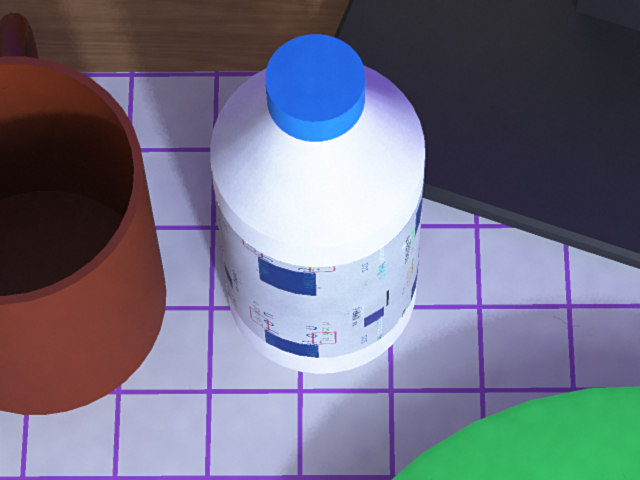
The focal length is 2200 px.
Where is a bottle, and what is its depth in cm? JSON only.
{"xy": [319, 207], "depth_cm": 68.0}
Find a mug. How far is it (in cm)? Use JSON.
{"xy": [62, 229], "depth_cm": 80.4}
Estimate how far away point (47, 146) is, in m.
0.779
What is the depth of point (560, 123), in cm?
81.3
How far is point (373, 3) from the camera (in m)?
0.836
